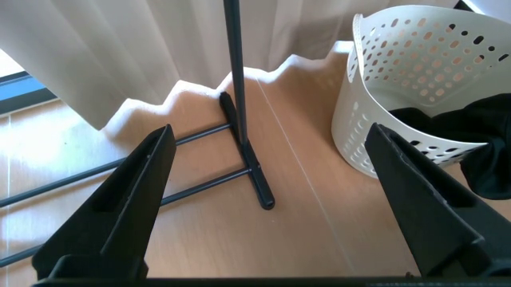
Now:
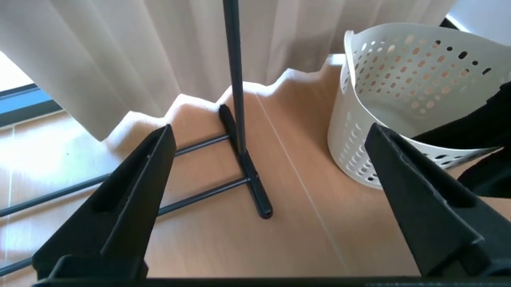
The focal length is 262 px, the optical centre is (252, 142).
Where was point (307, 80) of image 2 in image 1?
[312, 67]
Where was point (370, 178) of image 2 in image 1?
[375, 170]
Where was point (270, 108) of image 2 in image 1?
[272, 95]
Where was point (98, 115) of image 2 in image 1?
[95, 104]
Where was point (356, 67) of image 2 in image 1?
[364, 53]
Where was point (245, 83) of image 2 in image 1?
[246, 69]
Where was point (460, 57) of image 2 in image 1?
[475, 42]
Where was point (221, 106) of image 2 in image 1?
[222, 93]
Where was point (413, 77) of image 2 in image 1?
[423, 64]
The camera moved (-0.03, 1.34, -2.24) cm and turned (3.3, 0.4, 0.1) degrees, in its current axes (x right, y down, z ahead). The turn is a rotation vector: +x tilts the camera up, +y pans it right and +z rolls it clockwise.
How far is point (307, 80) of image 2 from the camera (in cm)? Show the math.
Match in image 1: (312, 67)
Lens distortion: small
Corrected for the turn = (312, 67) rotated by (-3.3, -0.4, -0.1) degrees = (309, 83)
Shift in y = 83 - 80 = 3 px, too small to triangulate
Estimated depth ~ 98.8 cm
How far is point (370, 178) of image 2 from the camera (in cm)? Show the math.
Match in image 1: (375, 170)
Lens distortion: small
Corrected for the turn = (375, 170) rotated by (-3.3, -0.4, -0.1) degrees = (374, 185)
Shift in y = 185 - 178 = 7 px, too small to triangulate
Estimated depth ~ 71.2 cm
